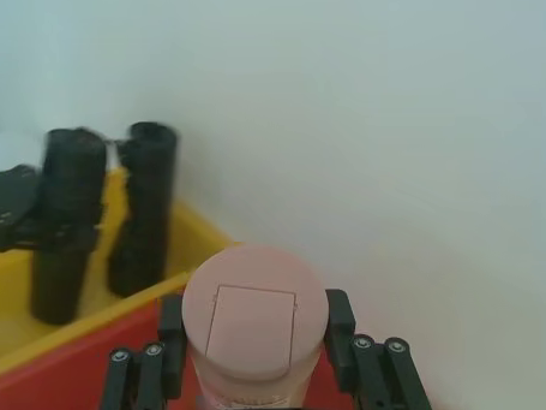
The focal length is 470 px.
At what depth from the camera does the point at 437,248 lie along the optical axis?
0.972 feet

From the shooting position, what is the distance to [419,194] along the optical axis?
0.968 feet

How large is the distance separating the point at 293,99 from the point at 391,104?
7.6 cm

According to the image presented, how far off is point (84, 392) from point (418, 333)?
235mm

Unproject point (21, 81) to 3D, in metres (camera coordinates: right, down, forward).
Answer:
(-0.362, -0.178, 0.654)

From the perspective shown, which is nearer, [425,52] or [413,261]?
[425,52]

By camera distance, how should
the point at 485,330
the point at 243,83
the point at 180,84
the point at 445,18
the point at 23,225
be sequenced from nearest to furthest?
the point at 445,18, the point at 485,330, the point at 23,225, the point at 243,83, the point at 180,84

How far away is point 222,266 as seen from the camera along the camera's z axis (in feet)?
0.548

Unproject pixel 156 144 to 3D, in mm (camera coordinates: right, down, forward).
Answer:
(-89, -46, 356)

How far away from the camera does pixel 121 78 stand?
47.9 centimetres

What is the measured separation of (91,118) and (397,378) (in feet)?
1.630

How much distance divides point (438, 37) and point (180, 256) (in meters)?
0.291

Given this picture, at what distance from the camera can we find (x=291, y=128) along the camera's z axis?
349 mm

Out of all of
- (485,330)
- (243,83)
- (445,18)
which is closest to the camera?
(445,18)

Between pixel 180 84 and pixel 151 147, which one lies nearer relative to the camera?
pixel 151 147

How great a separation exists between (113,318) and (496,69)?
0.280 meters

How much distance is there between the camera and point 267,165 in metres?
0.375

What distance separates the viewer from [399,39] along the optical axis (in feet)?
0.909

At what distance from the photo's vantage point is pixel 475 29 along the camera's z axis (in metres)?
0.249

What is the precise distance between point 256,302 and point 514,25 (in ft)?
0.614

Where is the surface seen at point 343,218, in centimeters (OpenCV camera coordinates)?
(4.9, 1.0, 33.9)

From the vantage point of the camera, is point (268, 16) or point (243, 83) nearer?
point (268, 16)

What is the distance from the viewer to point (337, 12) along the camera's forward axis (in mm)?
298
